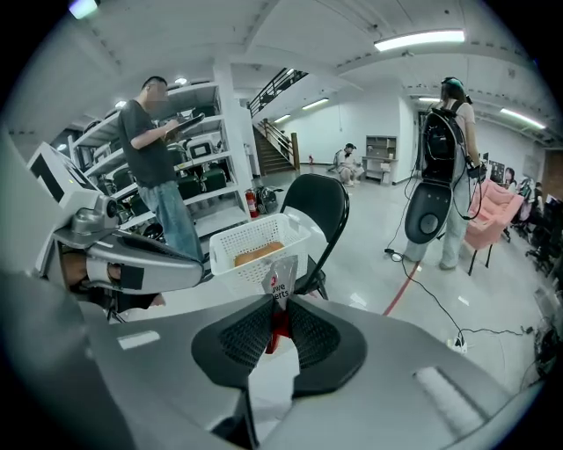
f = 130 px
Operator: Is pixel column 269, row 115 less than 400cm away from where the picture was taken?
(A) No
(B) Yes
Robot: (A)
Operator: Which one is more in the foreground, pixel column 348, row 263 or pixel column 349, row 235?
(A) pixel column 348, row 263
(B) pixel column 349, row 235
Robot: (A)
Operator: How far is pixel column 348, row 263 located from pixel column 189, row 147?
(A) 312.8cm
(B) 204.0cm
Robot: (B)
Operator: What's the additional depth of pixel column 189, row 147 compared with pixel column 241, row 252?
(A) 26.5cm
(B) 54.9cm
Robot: (B)
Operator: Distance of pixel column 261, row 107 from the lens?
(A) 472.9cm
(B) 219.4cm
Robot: (A)
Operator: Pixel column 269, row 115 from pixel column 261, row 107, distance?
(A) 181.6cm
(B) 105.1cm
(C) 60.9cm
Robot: (C)
